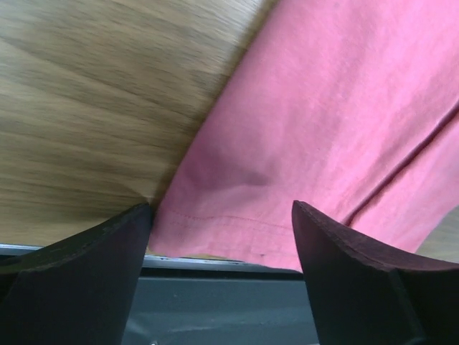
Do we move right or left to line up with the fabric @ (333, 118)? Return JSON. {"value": "right"}
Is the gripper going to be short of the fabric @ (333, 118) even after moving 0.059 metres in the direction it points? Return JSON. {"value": false}
